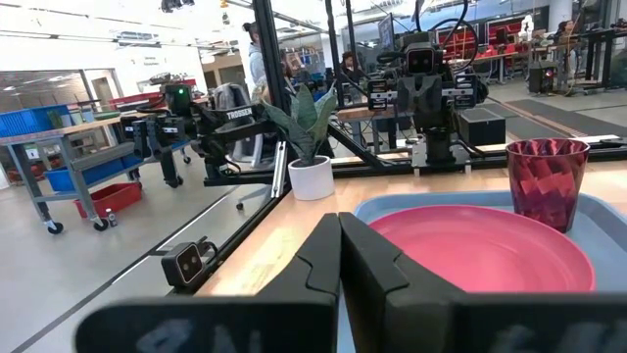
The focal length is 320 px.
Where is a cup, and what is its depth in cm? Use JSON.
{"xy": [547, 161], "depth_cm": 39.1}
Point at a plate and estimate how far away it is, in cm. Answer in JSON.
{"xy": [486, 248], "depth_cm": 40.7}
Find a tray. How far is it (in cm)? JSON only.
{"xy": [598, 233], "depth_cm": 40.2}
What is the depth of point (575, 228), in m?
0.418
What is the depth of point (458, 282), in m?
0.356
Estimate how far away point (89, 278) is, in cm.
238.8
